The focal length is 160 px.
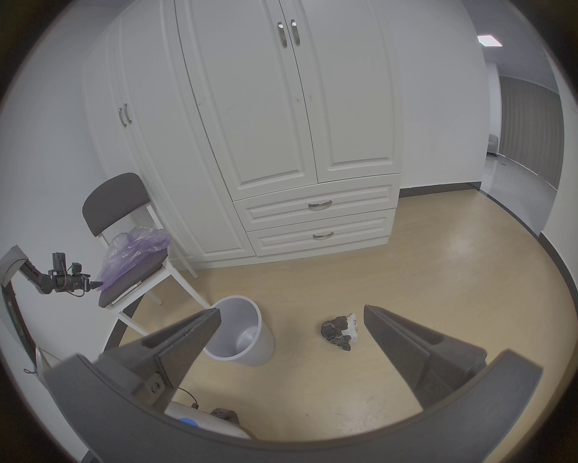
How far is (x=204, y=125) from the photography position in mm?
492

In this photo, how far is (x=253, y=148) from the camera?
1.837 feet

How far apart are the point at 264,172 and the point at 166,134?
0.480 meters

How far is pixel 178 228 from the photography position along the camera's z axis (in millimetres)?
800

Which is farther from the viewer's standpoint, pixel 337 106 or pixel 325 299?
pixel 325 299

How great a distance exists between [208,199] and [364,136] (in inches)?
28.97

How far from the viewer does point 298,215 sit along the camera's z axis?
0.745 m

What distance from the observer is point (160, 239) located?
491mm

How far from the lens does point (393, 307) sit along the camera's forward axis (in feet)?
1.859

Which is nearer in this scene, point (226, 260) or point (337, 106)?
point (337, 106)

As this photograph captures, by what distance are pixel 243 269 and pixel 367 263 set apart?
0.747 meters

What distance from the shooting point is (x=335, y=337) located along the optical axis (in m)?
0.461

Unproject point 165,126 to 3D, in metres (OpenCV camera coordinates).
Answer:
(-0.527, -0.451, 0.471)

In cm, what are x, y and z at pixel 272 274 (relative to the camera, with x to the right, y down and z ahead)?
(-9.3, 24.4, 87.9)

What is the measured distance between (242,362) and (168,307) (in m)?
0.741

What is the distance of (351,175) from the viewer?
0.618 metres

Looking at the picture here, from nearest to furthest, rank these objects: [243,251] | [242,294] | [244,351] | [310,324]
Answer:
[244,351] < [310,324] < [242,294] < [243,251]

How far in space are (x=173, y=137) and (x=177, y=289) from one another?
94.0cm

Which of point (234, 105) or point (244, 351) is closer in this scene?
point (244, 351)

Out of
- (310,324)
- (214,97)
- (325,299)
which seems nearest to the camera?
(214,97)

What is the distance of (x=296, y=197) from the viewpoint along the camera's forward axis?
2.248ft

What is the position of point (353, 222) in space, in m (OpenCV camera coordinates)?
(0.330, -0.048, 0.763)

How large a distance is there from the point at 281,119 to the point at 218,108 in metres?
0.245
